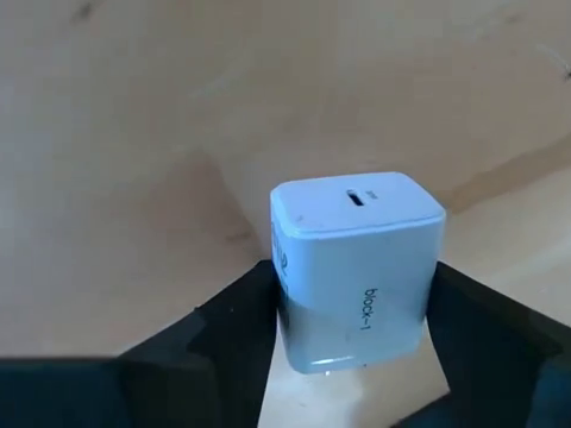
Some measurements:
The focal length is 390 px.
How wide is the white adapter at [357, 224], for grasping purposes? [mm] 37 mm
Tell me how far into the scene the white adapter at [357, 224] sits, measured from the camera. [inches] 3.3 in
